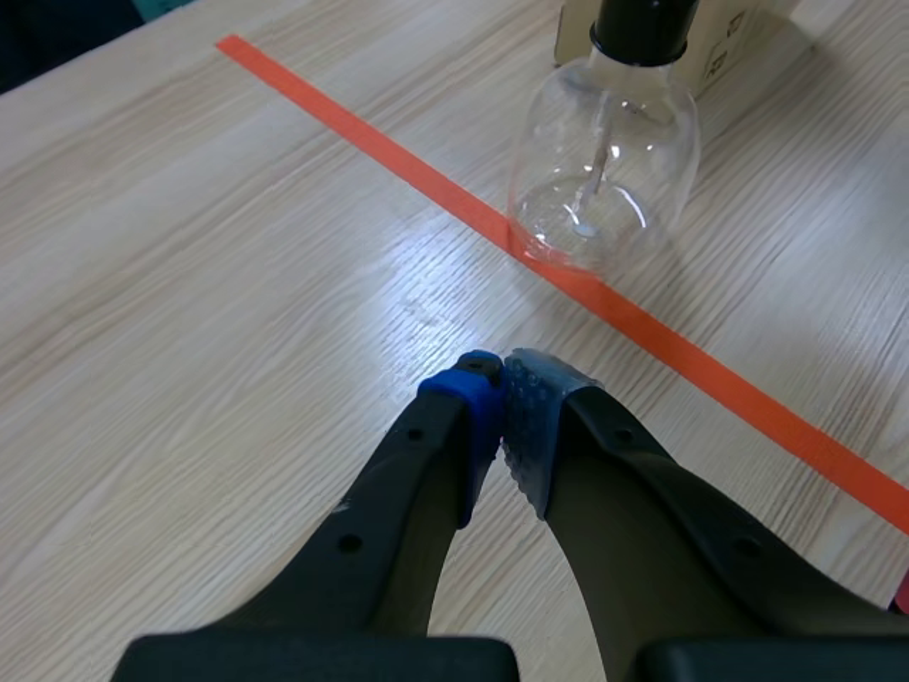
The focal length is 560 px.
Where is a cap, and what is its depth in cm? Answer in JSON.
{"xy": [635, 31], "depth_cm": 21.4}
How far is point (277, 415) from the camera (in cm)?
27.5
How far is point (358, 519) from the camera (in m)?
0.067
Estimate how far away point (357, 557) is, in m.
0.061
